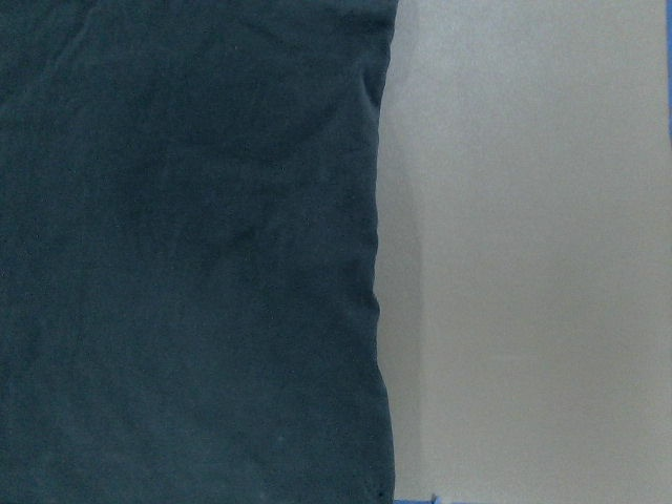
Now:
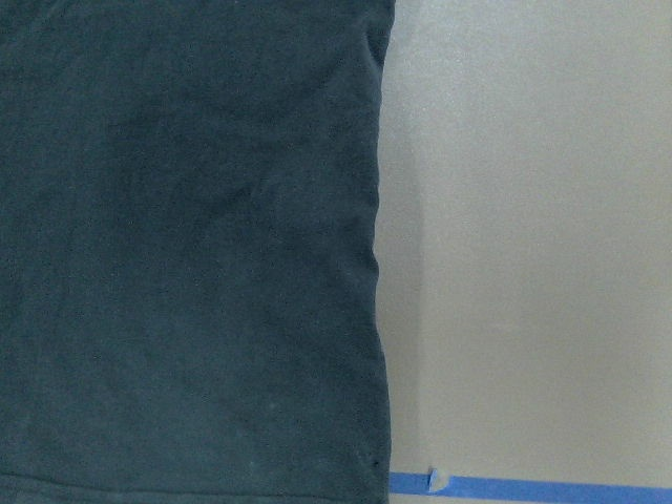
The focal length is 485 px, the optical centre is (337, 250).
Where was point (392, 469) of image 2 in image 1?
[397, 498]
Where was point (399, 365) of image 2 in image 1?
[401, 398]
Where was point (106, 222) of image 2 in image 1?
[117, 265]
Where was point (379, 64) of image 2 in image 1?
[376, 106]
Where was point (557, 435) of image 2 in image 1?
[554, 463]
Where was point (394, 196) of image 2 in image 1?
[393, 233]
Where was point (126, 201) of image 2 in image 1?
[136, 245]
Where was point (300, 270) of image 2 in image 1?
[304, 309]
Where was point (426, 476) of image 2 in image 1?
[430, 502]
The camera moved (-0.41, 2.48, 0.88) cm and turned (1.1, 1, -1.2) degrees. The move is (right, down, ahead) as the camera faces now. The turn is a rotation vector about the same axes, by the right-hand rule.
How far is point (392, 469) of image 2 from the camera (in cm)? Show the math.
Match in image 1: (397, 498)
Lens distortion: small
Corrected for the turn = (397, 498) rotated by (-1.1, -1, 1.2) degrees = (384, 511)
Parallax in y = 511 - 469 = 42 px
Pixels from centre = 511 - 250 = 261 px
Depth = (focal length × move down - pixels from centre × move ahead) / parallax = (485 × 2.48 - 261 × 0.88) / 42 = (1202.8 - 229.68) / 42 = 973.12 / 42 = 23.2 cm
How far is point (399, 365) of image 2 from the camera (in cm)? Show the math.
Match in image 1: (401, 398)
Lens distortion: small
Corrected for the turn = (401, 398) rotated by (-1.1, -1, 1.2) degrees = (390, 409)
Parallax in y = 409 - 365 = 44 px
Pixels from centre = 409 - 250 = 159 px
Depth = (focal length × move down - pixels from centre × move ahead) / parallax = (485 × 2.48 - 159 × 0.88) / 44 = (1202.8 - 139.92) / 44 = 1062.88 / 44 = 24.2 cm
